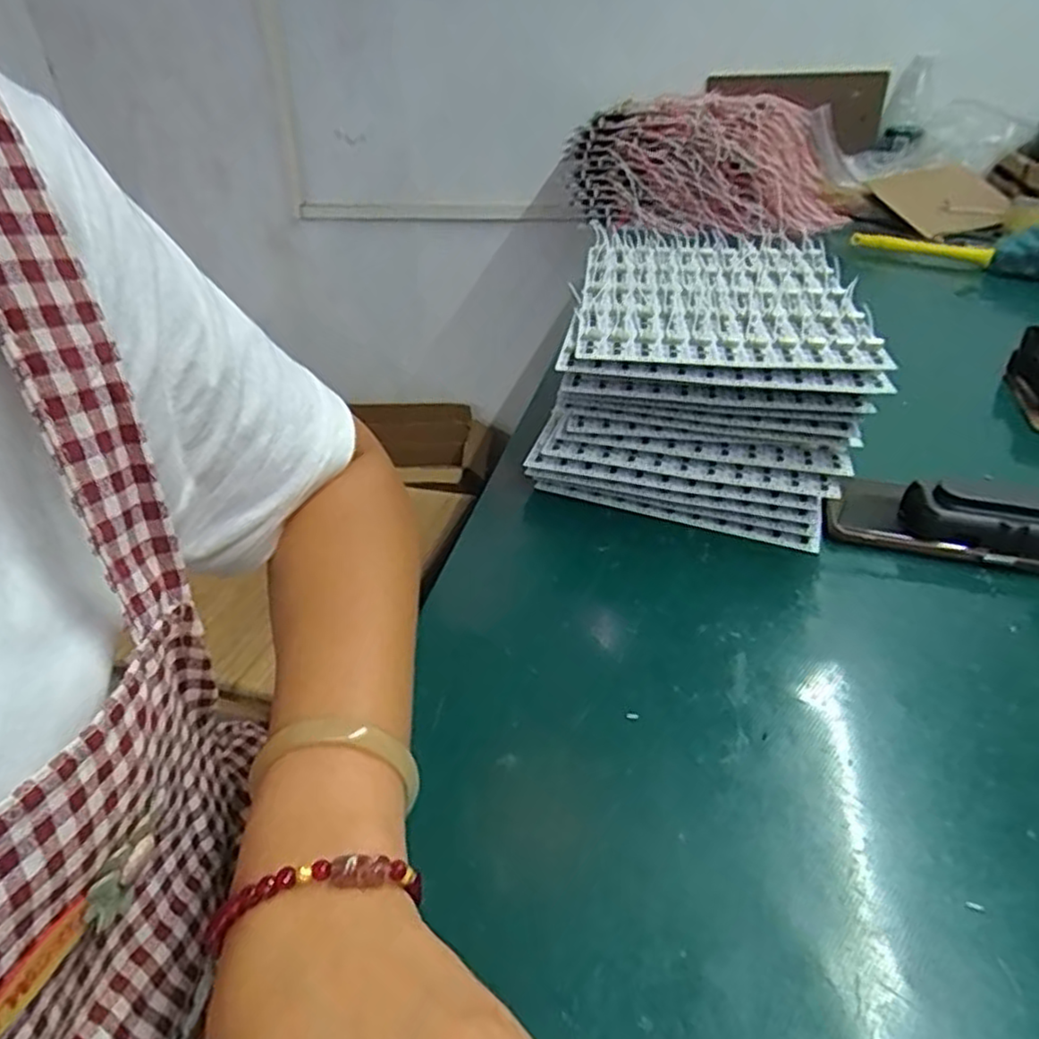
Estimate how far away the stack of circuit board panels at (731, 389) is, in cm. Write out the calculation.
Opposite edges: (571, 315), (895, 392)
True span ≈ 26.1 cm
Span in the image = √((895 - 571)² + (392 - 315)²) = 333 px
Focal length ≈ 700 px
Depth = focal length · true span / span in the image = 700 · 26.1 / 333 = 54.9 cm
